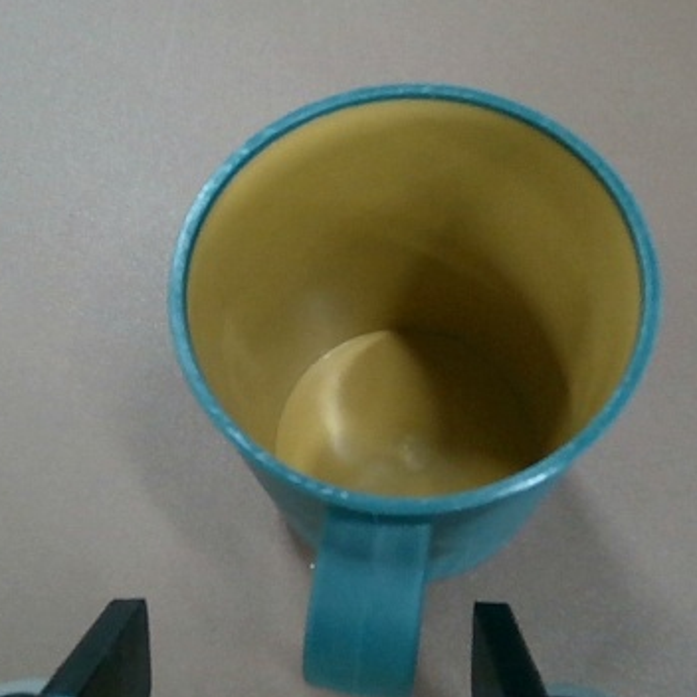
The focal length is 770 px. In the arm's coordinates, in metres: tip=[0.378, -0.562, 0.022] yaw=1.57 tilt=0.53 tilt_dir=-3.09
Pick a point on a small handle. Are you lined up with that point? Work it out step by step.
Small handle: pixel (371, 561)
Going straight down, the gripper lands at: (308, 662)
Offset right in the picture ≈ 0.016 m
Offset up in the picture ≈ 0.010 m
Picture right, in the arm's axes = (cos(yaw), sin(yaw)) = (cos(1.57), sin(1.57)) = (0.001, 1.000)
Picture up, in the arm's axes = (-sin(yaw), cos(yaw)) = (-1.000, 0.001)
Move = offset right × picture right + offset up × picture up = 0.016 × (0.001, 1.000) + 0.010 × (-1.000, 0.001) = (-0.010, 0.016) m
Goal = tip + move = (0.378, -0.562) + (-0.010, 0.016) = (0.368, -0.546) m
Length of the move = √((-0.010)² + 0.016²) = 0.019 m
Lined up (within 0.02 m)? 0.019 < 0.02, so yes
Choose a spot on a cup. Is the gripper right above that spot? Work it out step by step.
Cup: pixel (414, 276)
Going straight down, the gripper lands at: (308, 662)
Offset right in the picture ≈ 0.028 m
Offset up in the picture ≈ 0.094 m
Picture right, in the arm's axes = (cos(yaw), sin(yaw)) = (cos(1.57), sin(1.57)) = (0.001, 1.000)
Picture up, in the arm's axes = (-sin(yaw), cos(yaw)) = (-1.000, 0.001)
Move = offset right × picture right + offset up × picture up = 0.028 × (0.001, 1.000) + 0.094 × (-1.000, 0.001) = (-0.094, 0.028) m
Goal = tip + move = (0.378, -0.562) + (-0.094, 0.028) = (0.284, -0.534) m
Length of the move = √((-0.094)² + 0.028²) = 0.098 m
Lined up (within 0.02 m)? 0.098 ≥ 0.02, so no
